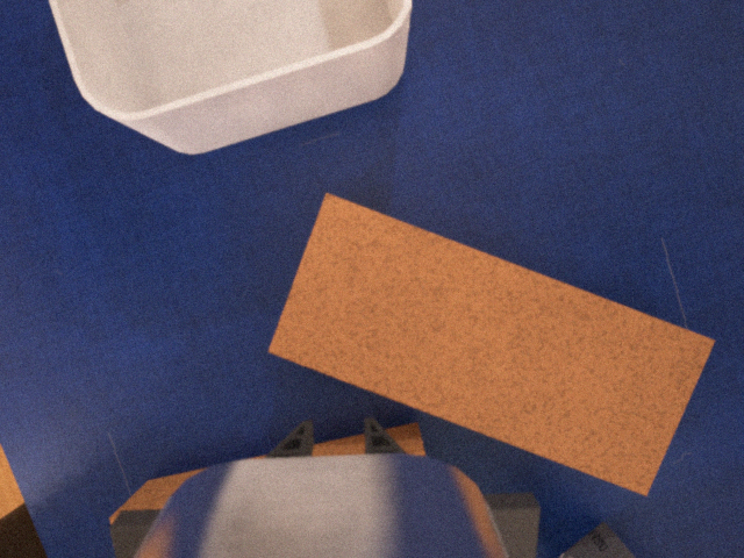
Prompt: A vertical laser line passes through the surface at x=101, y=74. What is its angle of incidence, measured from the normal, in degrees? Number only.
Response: 90

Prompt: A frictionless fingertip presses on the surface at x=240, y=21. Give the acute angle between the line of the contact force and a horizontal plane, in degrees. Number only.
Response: 90

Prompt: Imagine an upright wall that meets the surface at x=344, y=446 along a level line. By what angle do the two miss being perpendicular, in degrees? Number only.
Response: 90

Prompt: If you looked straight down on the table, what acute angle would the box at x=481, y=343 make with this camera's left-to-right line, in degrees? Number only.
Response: 21

